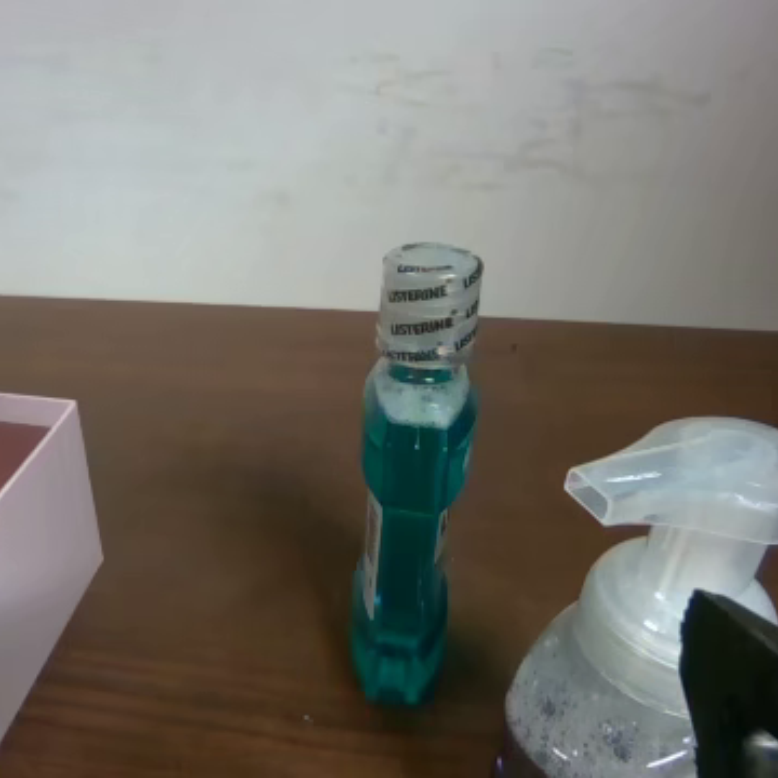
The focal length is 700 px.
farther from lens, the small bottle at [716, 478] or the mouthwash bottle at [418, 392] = mouthwash bottle
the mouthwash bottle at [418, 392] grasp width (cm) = 3.2
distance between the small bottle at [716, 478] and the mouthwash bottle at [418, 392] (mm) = 92
